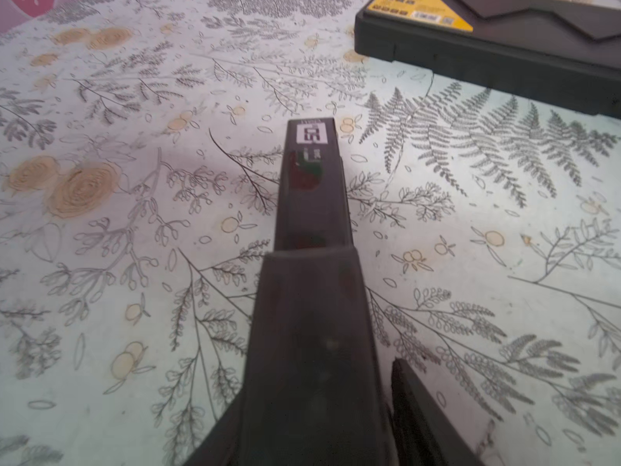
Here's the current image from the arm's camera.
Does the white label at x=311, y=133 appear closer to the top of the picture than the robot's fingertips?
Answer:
yes
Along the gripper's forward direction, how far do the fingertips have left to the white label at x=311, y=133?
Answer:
59 mm
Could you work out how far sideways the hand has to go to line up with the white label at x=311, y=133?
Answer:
left by 8 mm
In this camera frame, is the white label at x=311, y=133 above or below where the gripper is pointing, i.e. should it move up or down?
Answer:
up
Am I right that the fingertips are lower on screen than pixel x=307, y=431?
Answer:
no
